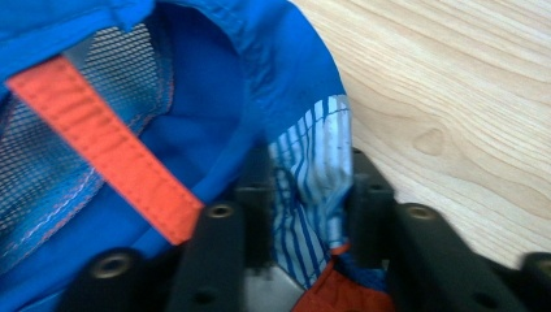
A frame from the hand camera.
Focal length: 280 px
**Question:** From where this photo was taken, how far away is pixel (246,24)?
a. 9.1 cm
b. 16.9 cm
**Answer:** a. 9.1 cm

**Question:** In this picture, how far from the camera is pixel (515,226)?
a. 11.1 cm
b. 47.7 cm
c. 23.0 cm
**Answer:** a. 11.1 cm

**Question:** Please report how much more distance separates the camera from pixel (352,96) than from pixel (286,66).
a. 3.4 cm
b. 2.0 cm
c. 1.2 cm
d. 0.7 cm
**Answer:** a. 3.4 cm

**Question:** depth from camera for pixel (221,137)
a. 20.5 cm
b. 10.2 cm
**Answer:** b. 10.2 cm

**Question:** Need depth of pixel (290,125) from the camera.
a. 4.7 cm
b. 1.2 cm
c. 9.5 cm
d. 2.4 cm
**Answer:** c. 9.5 cm

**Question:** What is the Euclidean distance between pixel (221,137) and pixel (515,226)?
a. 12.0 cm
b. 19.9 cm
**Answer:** a. 12.0 cm

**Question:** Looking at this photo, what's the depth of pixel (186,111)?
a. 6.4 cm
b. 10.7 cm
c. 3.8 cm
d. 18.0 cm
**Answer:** b. 10.7 cm

